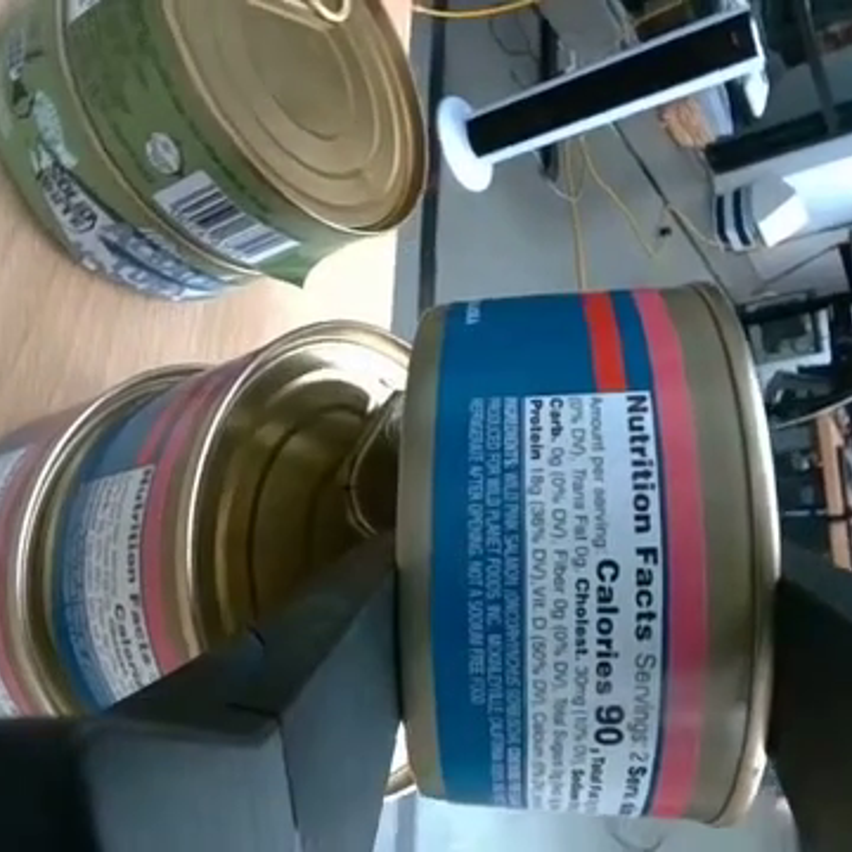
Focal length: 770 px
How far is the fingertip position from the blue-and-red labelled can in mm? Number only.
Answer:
21
